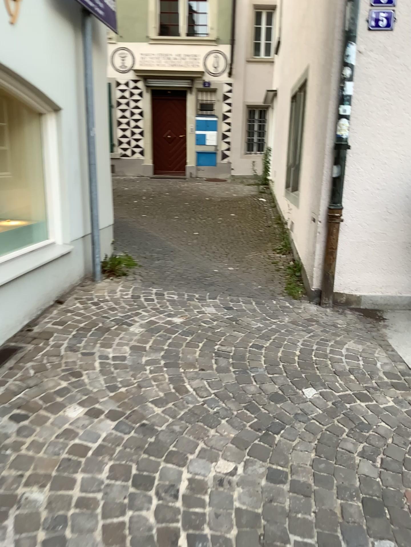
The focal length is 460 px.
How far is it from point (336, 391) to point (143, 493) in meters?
1.36

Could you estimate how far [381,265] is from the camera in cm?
422

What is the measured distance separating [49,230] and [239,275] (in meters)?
2.04

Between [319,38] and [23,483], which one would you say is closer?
[23,483]

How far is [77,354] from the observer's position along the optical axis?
2.92 meters

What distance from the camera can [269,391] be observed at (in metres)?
2.71

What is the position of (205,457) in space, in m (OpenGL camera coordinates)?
(0.00, -0.87, -2.14)

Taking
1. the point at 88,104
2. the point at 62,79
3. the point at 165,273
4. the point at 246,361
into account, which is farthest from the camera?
the point at 165,273

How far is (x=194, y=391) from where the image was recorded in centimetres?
265

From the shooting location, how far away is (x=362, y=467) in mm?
2137

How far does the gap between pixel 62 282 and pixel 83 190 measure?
95cm

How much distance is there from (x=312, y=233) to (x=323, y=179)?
57 cm

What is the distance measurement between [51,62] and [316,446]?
329 cm

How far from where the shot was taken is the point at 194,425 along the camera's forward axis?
235 centimetres

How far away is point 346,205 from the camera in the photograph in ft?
13.6

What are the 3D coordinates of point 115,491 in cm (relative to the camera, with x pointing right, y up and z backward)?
(-37, -91, -188)

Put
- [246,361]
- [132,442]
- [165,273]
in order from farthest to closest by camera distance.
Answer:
1. [165,273]
2. [246,361]
3. [132,442]

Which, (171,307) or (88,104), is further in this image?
(88,104)

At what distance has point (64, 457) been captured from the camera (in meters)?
2.04

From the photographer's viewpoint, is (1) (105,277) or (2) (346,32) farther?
(1) (105,277)

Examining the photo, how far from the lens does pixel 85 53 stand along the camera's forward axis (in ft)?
13.8

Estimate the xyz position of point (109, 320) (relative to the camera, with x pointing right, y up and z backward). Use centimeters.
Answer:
(-74, -37, -349)

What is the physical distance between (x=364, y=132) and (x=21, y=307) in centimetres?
315
